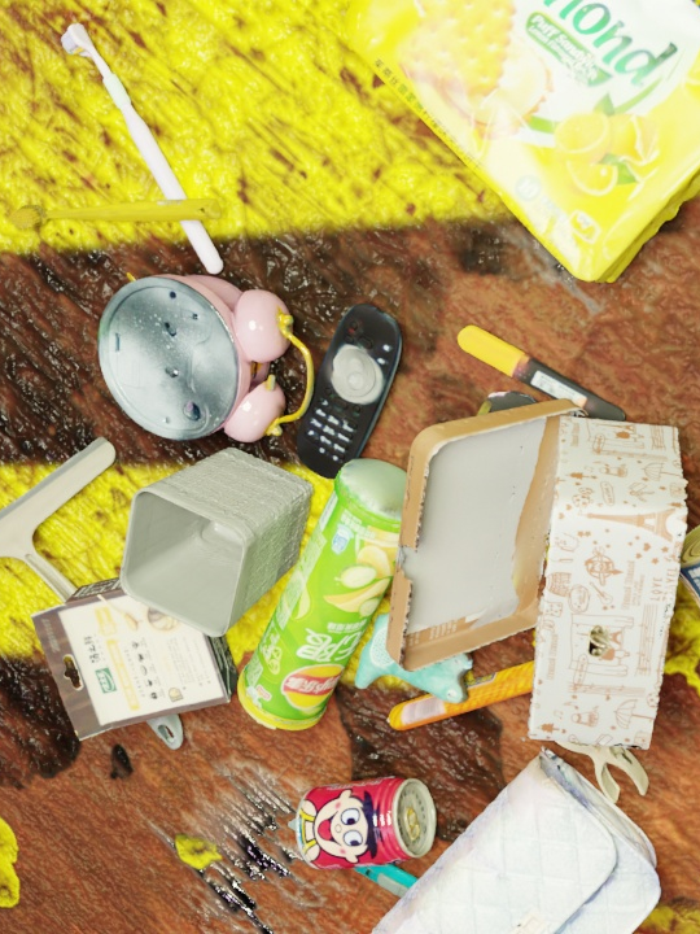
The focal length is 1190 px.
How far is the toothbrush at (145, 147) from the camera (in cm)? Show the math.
Opposite edges: (68, 26), (222, 269)
Physical size parallel to the image plane ≈ 20.1 cm
Size in the image = √((222 - 68)² + (269 - 26)²) = 288 px
Depth = focal length × physical size / size in the image = 1190 × 20.1 / 288 = 83.1 cm
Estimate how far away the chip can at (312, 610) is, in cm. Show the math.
Opposite edges: (393, 464), (266, 726)
Physical size parallel to the image plane ≈ 21.4 cm
Size in the image = √((393 - 266)² + (726 - 464)²) = 291 px
Depth = focal length × physical size / size in the image = 1190 × 21.4 / 291 = 87.5 cm
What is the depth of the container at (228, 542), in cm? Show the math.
Opposite edges: (251, 455), (172, 617)
Physical size parallel to the image plane ≈ 13.0 cm
Size in the image = √((251 - 172)² + (617 - 455)²) = 180 px
Depth = focal length × physical size / size in the image = 1190 × 13.0 / 180 = 85.9 cm
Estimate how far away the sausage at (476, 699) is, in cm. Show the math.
Opposite edges: (387, 721), (532, 676)
Physical size parallel to the image plane ≈ 11.4 cm
Size in the image = √((532 - 387)² + (721 - 676)²) = 152 px
Depth = focal length × physical size / size in the image = 1190 × 11.4 / 152 = 89.2 cm
